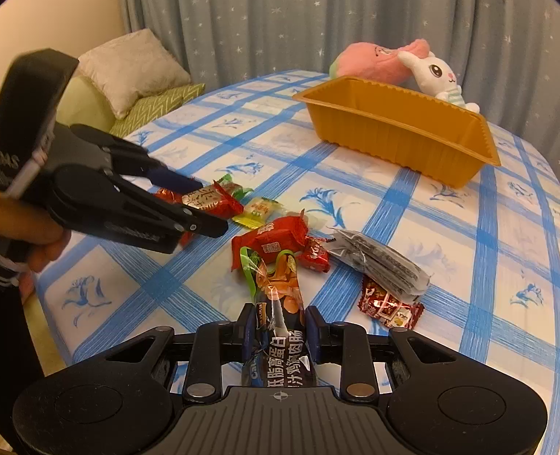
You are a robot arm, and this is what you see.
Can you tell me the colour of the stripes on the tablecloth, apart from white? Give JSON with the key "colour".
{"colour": "blue"}
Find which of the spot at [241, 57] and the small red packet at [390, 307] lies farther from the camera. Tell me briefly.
The spot at [241, 57], by depth.
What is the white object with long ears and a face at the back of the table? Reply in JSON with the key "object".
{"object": "plush toy"}
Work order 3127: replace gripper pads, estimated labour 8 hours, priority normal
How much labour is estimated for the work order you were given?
8 hours
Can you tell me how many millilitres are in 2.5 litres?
2,500 millilitres
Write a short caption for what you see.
Assorted small packets on a table
